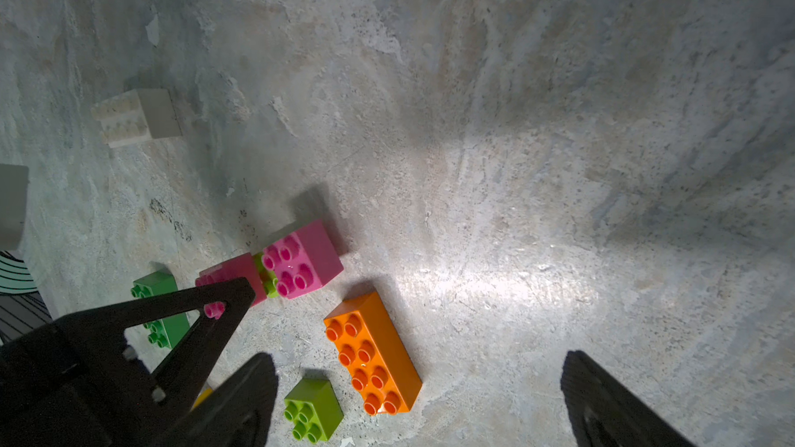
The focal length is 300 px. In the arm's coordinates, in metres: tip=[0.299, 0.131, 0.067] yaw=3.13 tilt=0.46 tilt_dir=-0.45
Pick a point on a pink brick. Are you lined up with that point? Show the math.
Pink brick: pixel (301, 258)
Spot straight below the gripper: (469, 269)
Gap right in the picture ≈ -0.086 m
Gap up in the picture ≈ 0.001 m
Picture right, in the arm's axes = (cos(yaw), sin(yaw)) = (cos(3.13), sin(3.13)) = (-1.000, 0.012)
Picture up, in the arm's axes = (-sin(yaw), cos(yaw)) = (-0.012, -1.000)
Move = gap right * picture right + gap up * picture up = -0.086 * (-1.000, 0.012) + 0.001 * (-0.012, -1.000) = (0.086, -0.002) m
New position = tip + move = (0.299, 0.131) + (0.086, -0.002) = (0.385, 0.129) m
Length of the move = sqrt(0.086^2 + (-0.002)^2) = 0.086 m
Lined up (within 0.02 m)? 0.086 >= 0.02, so no
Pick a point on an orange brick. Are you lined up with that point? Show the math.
Orange brick: pixel (375, 360)
Spot straight below the gripper: (469, 269)
Gap right in the picture ≈ -0.048 m
Gap up in the picture ≈ -0.057 m
Picture right, in the arm's axes = (cos(yaw), sin(yaw)) = (cos(3.13), sin(3.13)) = (-1.000, 0.012)
Picture up, in the arm's axes = (-sin(yaw), cos(yaw)) = (-0.012, -1.000)
Move = gap right * picture right + gap up * picture up = -0.048 * (-1.000, 0.012) + (-0.057) * (-0.012, -1.000) = (0.049, 0.056) m
New position = tip + move = (0.299, 0.131) + (0.049, 0.056) = (0.348, 0.187) m
Length of the move = sqrt(0.049^2 + 0.056^2) = 0.074 m
Lined up (within 0.02 m)? 0.074 >= 0.02, so no
